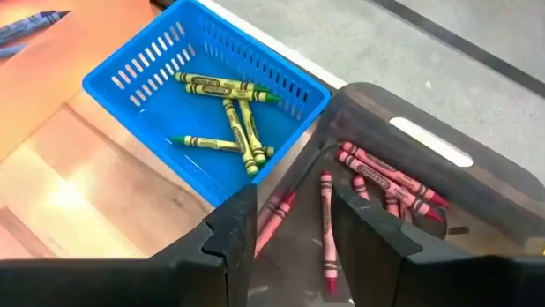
As far as I can tell, point <185, 21> is 24.5 cm from the camera.
Seen from the camera, of the grey bin @ <486, 185> and point <486, 53> the further one is point <486, 53>.
The camera's distance to point <477, 158> comes out to 17.6 cm.
Relative to the camera, point <34, 51> sits at a depth of 21.6 cm.
Checking point <136, 162> against point <503, 186>, the farther from the camera turns out to be point <136, 162>.
The camera's distance to point <355, 237> comes out to 8.3 cm.
The estimated distance from point <136, 162> to point <503, 186> is 27.2 cm.
